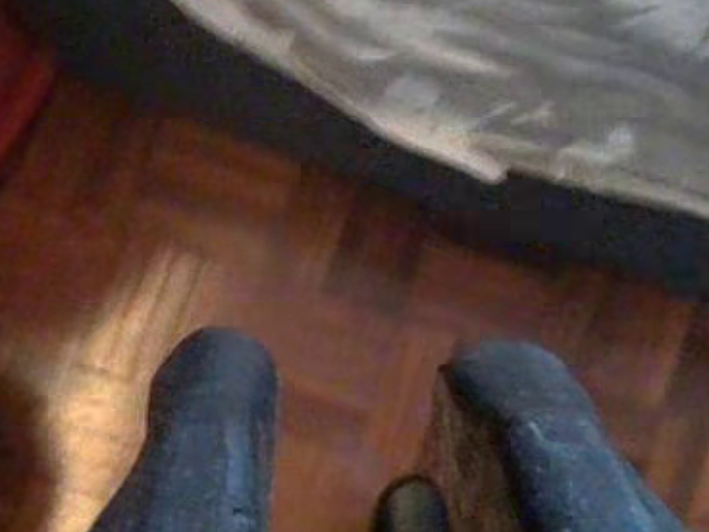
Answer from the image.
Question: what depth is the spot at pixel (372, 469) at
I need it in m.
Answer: The depth is 0.663 meters.

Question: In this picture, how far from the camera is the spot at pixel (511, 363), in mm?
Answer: Approximately 91 millimeters.

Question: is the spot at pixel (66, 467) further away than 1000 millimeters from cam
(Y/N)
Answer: N

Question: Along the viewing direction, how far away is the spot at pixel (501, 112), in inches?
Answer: 17.8 inches or so.

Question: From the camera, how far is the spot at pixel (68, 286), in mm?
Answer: About 656 millimeters from the camera.

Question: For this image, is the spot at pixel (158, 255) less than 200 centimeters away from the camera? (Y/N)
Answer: Y

